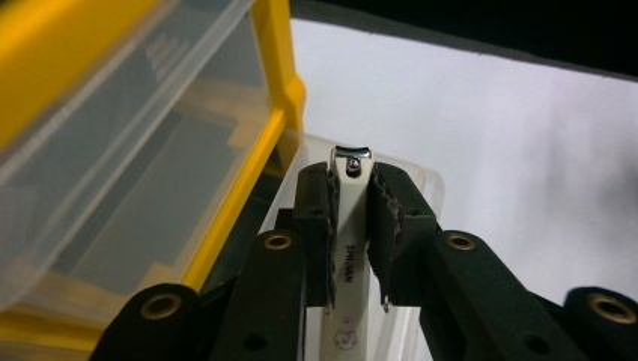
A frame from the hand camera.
Which is the more faraway one, the surface at (279, 158) or the surface at (530, 181)? surface at (530, 181)
Judging from the image, how far is the surface at (534, 197) from the surface at (279, 158), in centimetres? Leave out the unit. 21.9
Straight-line distance, the surface at (27, 328) to the surface at (483, 184), in centimetres? Leave out the unit. 29.6
camera to the surface at (27, 328) distance pls
[centimetres] Leave out the unit. 7.0
Is the surface at (534, 197) farther from the camera than the surface at (188, 277)? yes
Judging from the image, how far is the surface at (188, 277) from the surface at (388, 139), in centimetres? Leave out the unit. 23.0
what is distance of the surface at (388, 139) to the camera
[centimetres] Leave out the unit. 30.7
How far does the surface at (483, 184) lie from the point of view of this shot, in centimetres? Leave out the unit. 28.0
